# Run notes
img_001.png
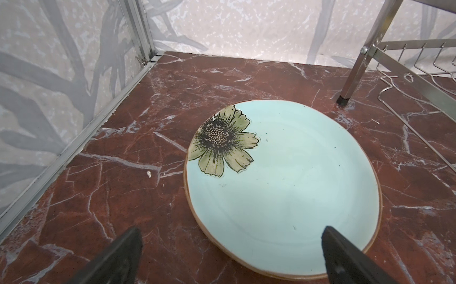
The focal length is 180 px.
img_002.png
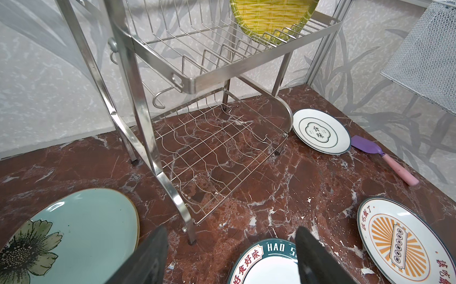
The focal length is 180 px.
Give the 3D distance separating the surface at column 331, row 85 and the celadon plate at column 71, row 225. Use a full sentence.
The 3D distance between the surface at column 331, row 85 and the celadon plate at column 71, row 225 comes to 94.2 centimeters.
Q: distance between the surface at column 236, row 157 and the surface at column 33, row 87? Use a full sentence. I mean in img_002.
The surface at column 236, row 157 and the surface at column 33, row 87 sit about 47.7 centimeters from each other.
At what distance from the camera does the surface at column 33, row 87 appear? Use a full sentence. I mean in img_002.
The image puts the surface at column 33, row 87 at a depth of 39.1 centimeters.
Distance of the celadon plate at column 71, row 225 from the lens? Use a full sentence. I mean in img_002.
The z-distance from the camera to the celadon plate at column 71, row 225 is 34.4 centimeters.
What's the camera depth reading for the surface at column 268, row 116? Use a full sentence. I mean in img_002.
The camera is separated from the surface at column 268, row 116 by 62.9 centimeters.
